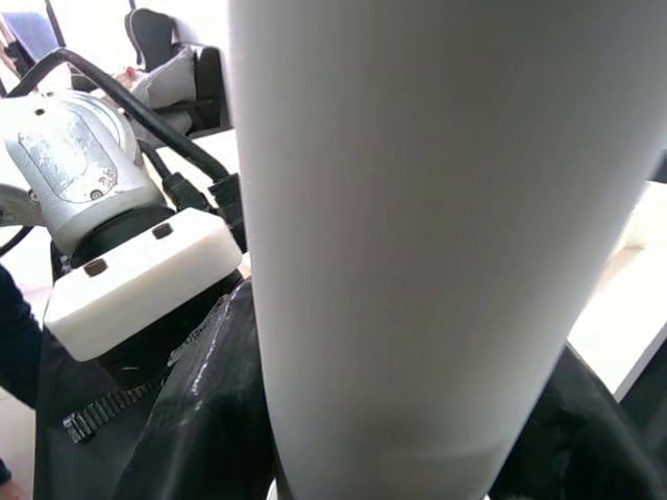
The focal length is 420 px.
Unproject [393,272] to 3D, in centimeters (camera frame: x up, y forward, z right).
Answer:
(-0.4, 5.3, 0.8)

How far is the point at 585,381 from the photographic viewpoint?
0.06 m

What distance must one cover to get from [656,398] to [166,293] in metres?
0.26

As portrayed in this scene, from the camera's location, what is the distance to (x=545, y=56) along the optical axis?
0.04m

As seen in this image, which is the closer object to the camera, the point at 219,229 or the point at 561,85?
the point at 561,85

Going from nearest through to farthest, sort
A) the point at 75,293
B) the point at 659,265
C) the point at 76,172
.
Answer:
the point at 75,293
the point at 76,172
the point at 659,265

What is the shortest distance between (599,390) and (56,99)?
0.710ft

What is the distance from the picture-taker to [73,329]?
0.10m

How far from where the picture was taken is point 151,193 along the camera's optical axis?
0.580 feet

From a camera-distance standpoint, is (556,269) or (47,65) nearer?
(556,269)

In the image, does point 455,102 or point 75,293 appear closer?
point 455,102

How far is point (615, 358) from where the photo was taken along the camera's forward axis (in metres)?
0.24

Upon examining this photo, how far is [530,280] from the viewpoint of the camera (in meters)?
0.05

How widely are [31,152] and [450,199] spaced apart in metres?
0.18

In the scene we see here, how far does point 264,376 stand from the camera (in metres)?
0.06

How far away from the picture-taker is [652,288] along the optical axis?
283 mm

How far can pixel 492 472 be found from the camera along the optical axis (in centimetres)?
6.2

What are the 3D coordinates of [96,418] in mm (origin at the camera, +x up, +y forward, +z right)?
(-90, 215, -122)

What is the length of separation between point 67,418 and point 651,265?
0.38 m

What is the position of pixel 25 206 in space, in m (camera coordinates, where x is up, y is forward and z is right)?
(0.017, 0.196, -0.144)

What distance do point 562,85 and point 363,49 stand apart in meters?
0.02

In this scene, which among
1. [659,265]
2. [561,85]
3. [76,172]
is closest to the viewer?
[561,85]
